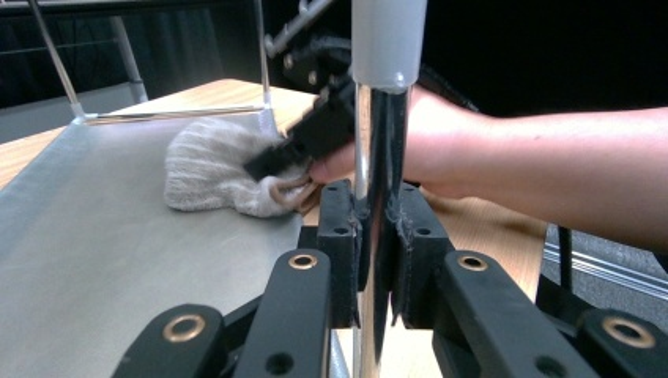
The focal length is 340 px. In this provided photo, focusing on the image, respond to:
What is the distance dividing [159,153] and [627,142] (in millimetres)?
439

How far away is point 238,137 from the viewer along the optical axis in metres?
0.31

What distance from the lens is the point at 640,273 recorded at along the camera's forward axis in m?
1.13

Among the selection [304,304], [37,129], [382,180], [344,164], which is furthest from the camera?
[37,129]

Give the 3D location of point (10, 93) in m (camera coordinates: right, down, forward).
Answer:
(-1.334, -0.396, 1.400)

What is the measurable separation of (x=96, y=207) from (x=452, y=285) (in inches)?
13.60

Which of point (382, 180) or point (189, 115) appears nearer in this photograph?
point (382, 180)

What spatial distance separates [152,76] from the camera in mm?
1851

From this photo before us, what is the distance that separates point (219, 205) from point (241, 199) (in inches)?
1.03

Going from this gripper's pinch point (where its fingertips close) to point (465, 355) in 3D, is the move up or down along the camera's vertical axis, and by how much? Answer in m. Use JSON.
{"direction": "down", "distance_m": 0.026}

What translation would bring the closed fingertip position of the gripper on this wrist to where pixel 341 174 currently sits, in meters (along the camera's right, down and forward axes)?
(-0.004, -0.020, 0.159)

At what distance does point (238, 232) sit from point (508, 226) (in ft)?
0.75

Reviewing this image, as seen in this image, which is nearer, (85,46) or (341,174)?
(341,174)

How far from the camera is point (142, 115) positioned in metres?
0.51

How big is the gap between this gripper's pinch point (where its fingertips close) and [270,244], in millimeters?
172

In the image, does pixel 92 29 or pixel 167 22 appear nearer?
pixel 92 29

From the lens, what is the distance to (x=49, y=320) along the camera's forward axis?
0.21 meters

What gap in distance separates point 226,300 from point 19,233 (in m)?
0.20

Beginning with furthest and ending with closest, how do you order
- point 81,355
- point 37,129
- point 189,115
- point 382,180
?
point 37,129
point 189,115
point 81,355
point 382,180

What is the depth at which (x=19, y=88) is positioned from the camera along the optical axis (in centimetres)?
141.8

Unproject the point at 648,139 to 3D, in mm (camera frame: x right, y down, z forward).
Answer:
(195, -32, 211)

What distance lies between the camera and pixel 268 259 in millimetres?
257

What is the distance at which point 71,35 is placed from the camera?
1.44 meters

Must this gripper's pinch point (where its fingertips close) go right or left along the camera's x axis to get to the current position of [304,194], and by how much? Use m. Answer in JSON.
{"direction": "left", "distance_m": 0.035}

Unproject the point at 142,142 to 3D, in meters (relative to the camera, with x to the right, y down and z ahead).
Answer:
(-0.244, -0.060, 0.433)

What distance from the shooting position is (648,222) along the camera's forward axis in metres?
0.22

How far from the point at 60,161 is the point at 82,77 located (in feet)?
4.82
